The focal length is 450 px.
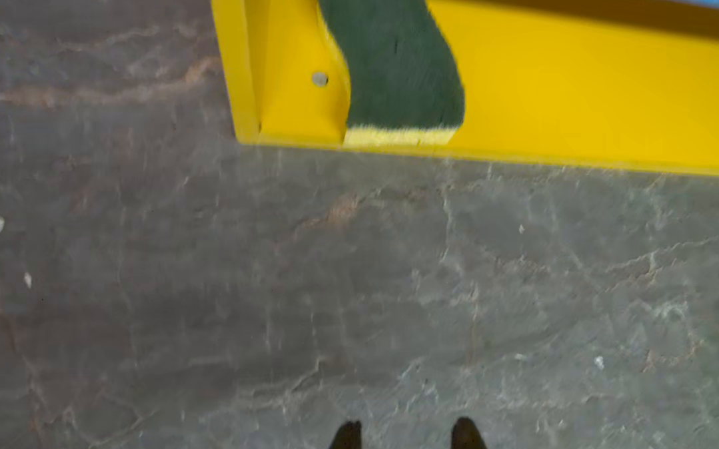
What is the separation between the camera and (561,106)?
282 mm

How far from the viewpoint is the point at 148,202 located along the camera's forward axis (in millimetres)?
239

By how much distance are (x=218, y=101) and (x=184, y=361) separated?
13.0 cm

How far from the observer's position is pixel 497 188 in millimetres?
270

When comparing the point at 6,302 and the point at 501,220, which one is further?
the point at 501,220

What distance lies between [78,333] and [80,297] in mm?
15

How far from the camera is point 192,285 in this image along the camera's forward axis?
0.751 ft

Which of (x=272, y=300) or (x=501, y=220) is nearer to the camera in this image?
(x=272, y=300)

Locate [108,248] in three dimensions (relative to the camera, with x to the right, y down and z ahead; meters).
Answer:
(-0.118, 0.010, 0.229)

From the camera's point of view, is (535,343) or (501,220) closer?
(535,343)

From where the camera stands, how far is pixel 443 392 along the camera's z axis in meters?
0.229

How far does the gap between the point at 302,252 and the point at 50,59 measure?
0.548ft

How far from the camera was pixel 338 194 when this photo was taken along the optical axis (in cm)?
25.4

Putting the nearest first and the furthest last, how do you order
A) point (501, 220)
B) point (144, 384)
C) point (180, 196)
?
point (144, 384), point (180, 196), point (501, 220)

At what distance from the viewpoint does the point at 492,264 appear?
0.835 ft

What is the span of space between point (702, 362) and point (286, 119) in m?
0.276

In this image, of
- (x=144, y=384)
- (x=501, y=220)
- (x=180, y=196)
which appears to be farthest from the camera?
(x=501, y=220)

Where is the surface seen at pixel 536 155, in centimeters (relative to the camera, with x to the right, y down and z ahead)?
(11.2, -4.1, 27.0)

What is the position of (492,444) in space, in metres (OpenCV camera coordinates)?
(0.066, 0.101, 0.224)

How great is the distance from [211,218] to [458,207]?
136 millimetres

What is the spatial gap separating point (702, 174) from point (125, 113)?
373mm

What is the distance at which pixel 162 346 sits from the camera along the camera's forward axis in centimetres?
21.9

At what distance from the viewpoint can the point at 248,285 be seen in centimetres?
23.2
